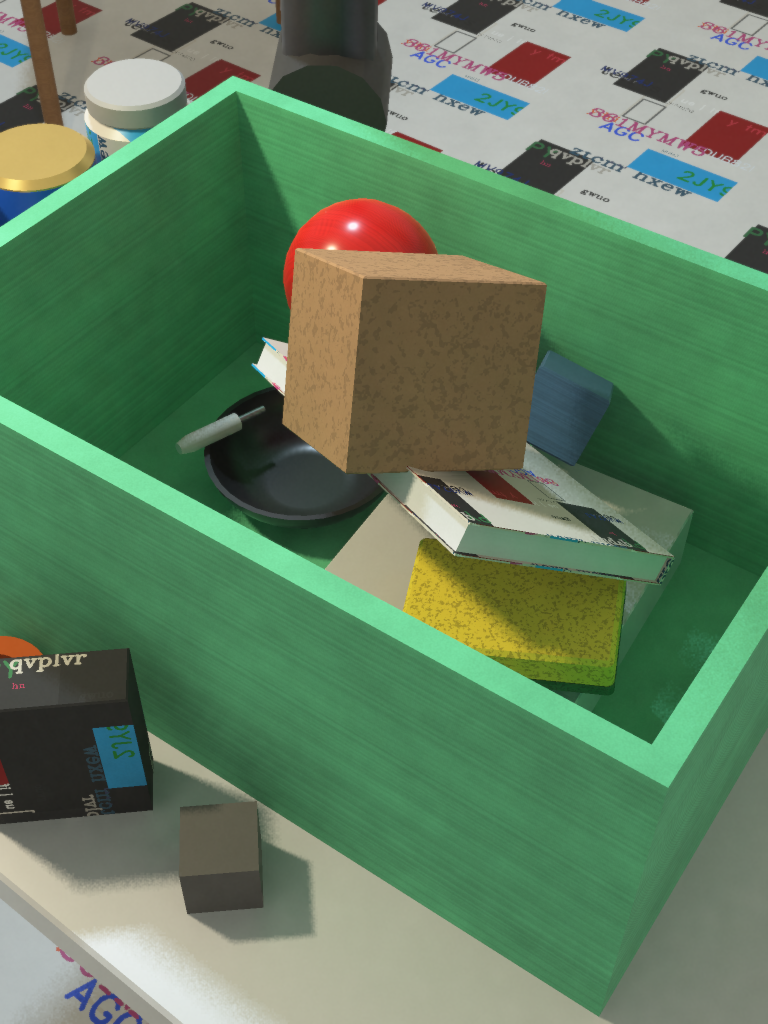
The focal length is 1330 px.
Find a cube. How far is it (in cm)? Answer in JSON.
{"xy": [221, 857], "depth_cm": 54.0}
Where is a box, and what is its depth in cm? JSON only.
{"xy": [411, 360], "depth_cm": 50.7}
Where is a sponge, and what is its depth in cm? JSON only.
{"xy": [523, 616], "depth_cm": 57.1}
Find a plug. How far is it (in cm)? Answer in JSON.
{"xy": [215, 431], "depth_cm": 70.1}
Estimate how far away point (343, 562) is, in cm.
63.4
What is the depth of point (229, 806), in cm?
55.6
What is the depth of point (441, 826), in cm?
50.7
